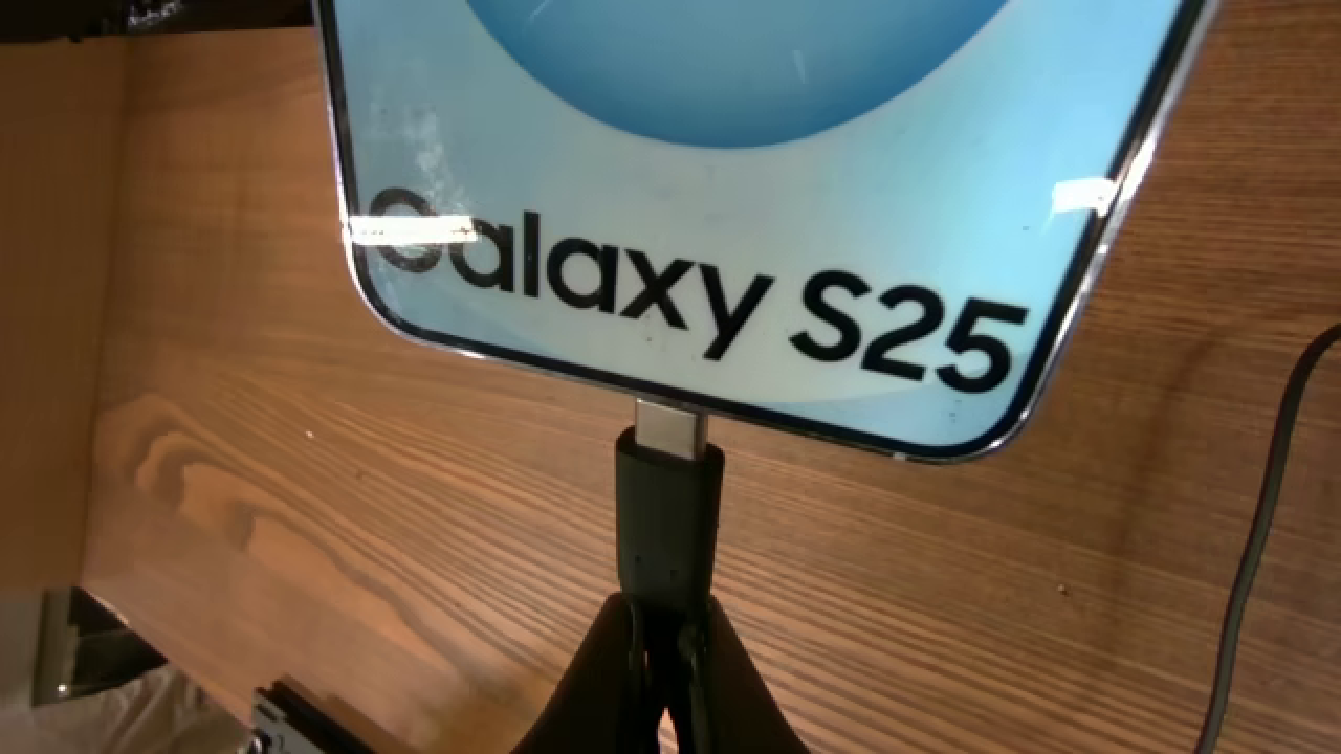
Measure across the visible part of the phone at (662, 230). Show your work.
Actual size ≈ 7.2 cm
Endpoints: (344, 230), (1115, 230)
Size in pixels = 1115 − 344 = 771 px
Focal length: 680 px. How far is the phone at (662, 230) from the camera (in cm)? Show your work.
Depth = focal length × actual size ÷ size in pixels = 680 × 7.2 ÷ 771 = 6.4 cm
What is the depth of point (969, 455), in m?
0.06
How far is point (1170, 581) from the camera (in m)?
0.24
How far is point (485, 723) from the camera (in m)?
0.41
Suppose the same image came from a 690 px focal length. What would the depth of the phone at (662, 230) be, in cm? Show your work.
Depth = focal length × actual size ÷ size in pixels = 690 × 7.2 ÷ 771 = 6.4 cm
